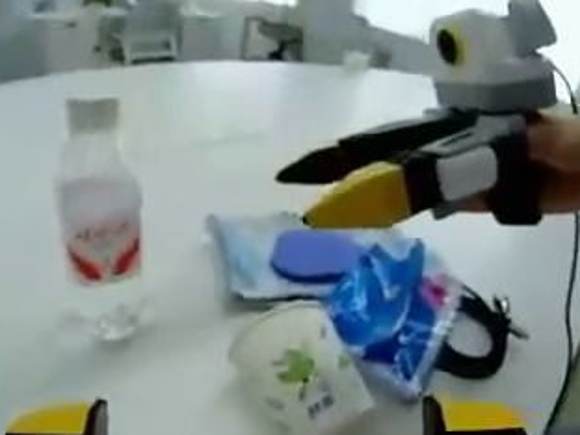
Measure the width of the white paper cup at (298, 372) from the image. Use a full sentence.

The white paper cup at (298, 372) measures 6.4 cm across.

Please tell me the depth of the bottle as seen from the camera. Use a full sentence.

From the viewpoint of this photo, the bottle is 21.1 cm away.

Where along the depth axis is the crinkled blue packet, counting from the camera? Use a full sentence.

Relative to the camera, the crinkled blue packet sits at a depth of 30.5 cm.

How far does the camera sit from the white paper cup at (298, 372)? Use a full sentence.

From the viewpoint of this photo, the white paper cup at (298, 372) is 21.4 cm away.

